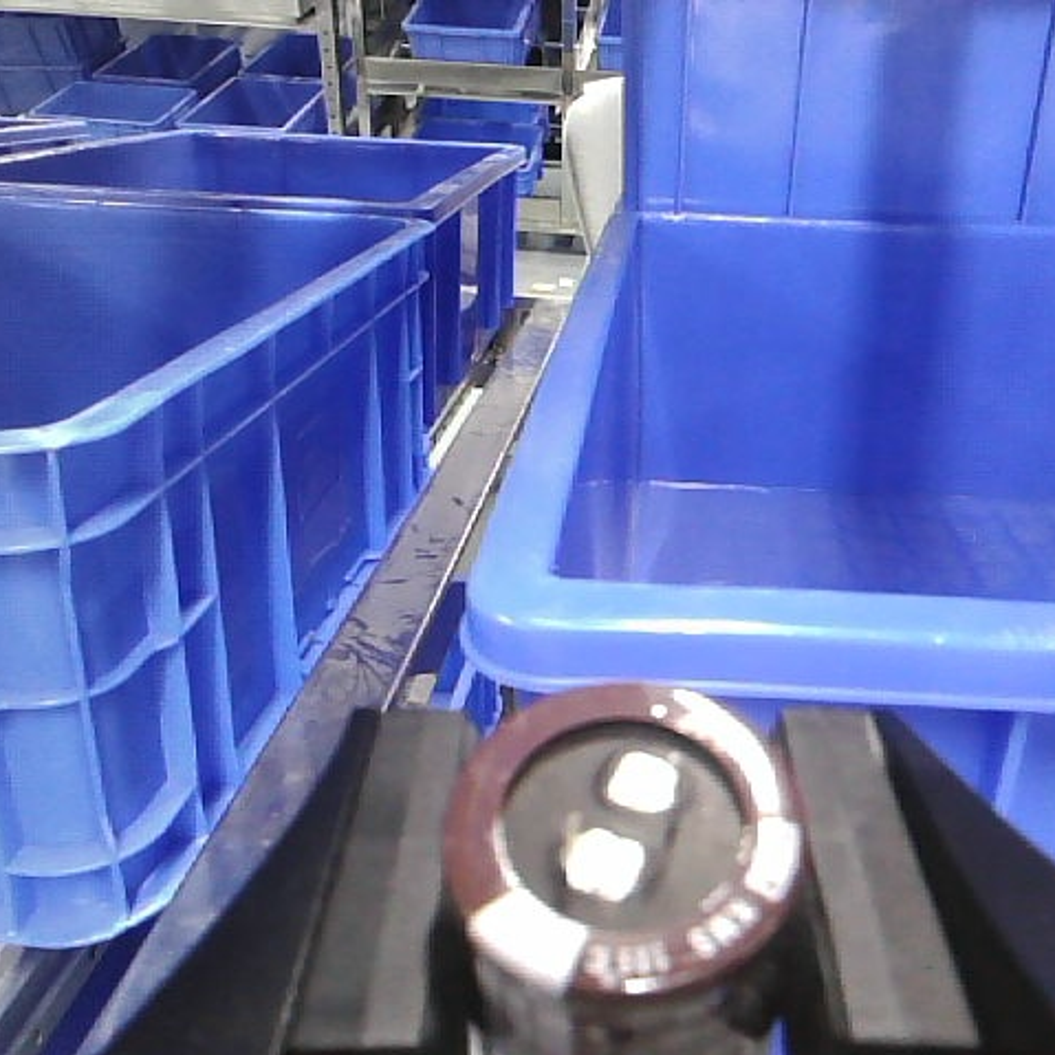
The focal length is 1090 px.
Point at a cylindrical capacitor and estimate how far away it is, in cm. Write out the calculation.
Pixel: (624, 838)
Edges: (448, 871), (798, 871)
Size in the image = 798 - 448 = 350 px
Actual size ≈ 2.7 cm
Depth = focal length × actual size / size in the image = 1090 × 2.7 / 350 = 8.4 cm
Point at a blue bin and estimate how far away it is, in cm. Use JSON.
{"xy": [168, 419], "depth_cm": 31.0}
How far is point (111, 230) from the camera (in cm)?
62.4
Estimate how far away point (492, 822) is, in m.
0.09
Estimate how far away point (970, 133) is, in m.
0.59
